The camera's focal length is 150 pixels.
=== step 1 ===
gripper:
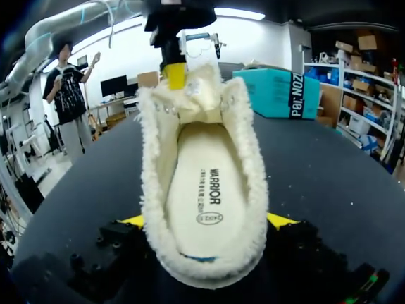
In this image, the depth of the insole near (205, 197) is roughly 11 cm.
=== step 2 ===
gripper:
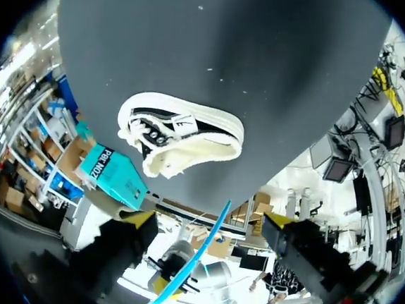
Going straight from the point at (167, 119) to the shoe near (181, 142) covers 5 cm.
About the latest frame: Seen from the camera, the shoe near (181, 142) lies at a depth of 21 cm.
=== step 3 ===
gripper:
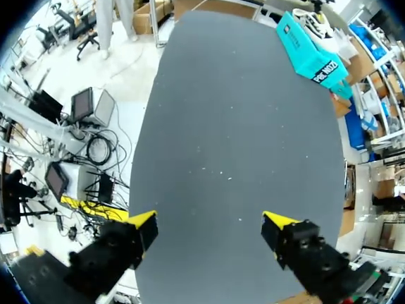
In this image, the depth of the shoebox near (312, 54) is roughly 31 cm.
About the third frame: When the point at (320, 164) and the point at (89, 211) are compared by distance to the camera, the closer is the point at (320, 164).
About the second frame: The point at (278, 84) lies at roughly 17 cm from the camera.
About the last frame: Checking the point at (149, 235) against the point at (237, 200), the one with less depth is the point at (149, 235).
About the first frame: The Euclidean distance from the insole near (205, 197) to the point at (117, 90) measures 335 cm.
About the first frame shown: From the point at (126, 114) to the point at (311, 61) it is 425 cm.
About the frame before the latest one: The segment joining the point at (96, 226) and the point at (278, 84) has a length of 423 cm.
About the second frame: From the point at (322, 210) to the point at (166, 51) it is 293 cm.
